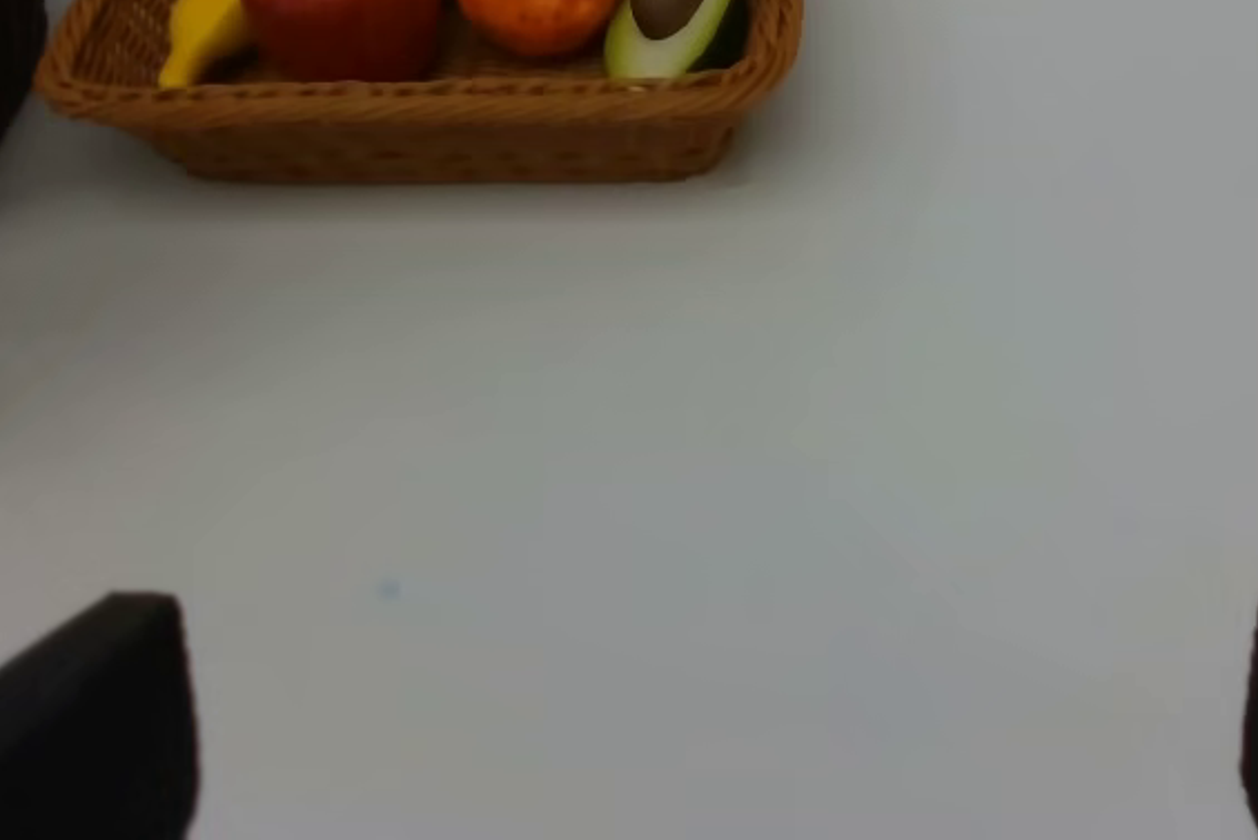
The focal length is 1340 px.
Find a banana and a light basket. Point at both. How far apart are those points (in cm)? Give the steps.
Banana: at (199, 21), depth ≈ 55.7 cm
Light basket: at (444, 134), depth ≈ 51.6 cm
Gap in the image plane ≈ 11.9 cm
Depth gap = 55.7 − 51.6 = 4.1 cm
Total distance = √(gap in the image plane² + depth gap²) = √(11.9² + 4.1²) = 12.6 cm
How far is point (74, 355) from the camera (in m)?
0.510
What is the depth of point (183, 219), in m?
0.557
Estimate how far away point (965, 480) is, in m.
0.443
